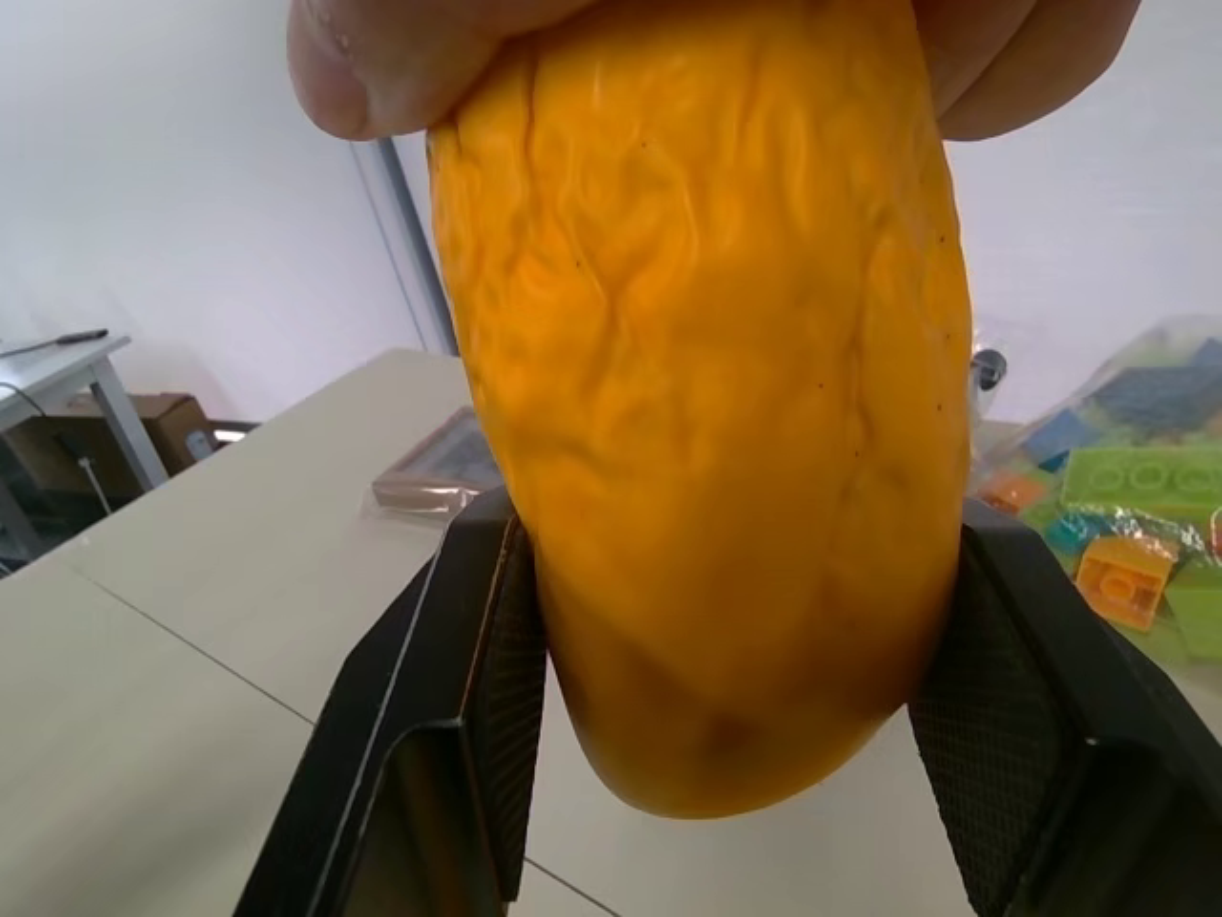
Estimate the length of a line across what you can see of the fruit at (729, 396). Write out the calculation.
Actual span: about 4.4 cm
Edges: (491, 447), (969, 346)
Span in pixels = sqrt((969 - 491)^2 + (447 - 346)^2) = 489 px
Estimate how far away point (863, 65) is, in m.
0.06
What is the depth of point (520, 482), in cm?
7.0
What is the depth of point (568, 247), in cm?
6.2
